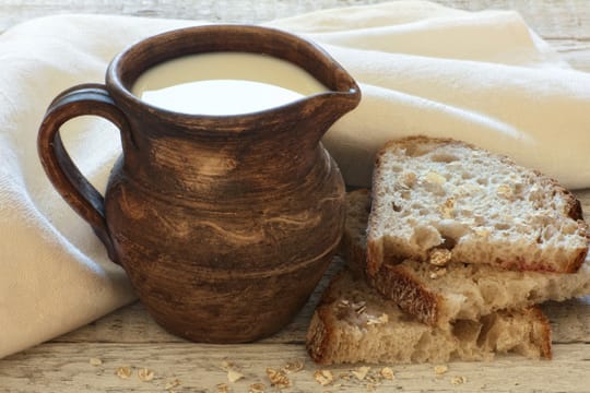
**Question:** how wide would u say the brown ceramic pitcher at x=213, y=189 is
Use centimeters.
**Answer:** 13.0 centimeters

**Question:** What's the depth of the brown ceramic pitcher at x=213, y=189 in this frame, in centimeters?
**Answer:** 51.6 centimeters

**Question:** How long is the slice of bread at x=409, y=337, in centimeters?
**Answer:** 10.4 centimeters

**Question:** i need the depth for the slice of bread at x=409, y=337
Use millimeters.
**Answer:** 561 millimeters

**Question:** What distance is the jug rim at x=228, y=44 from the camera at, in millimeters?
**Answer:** 564 millimeters

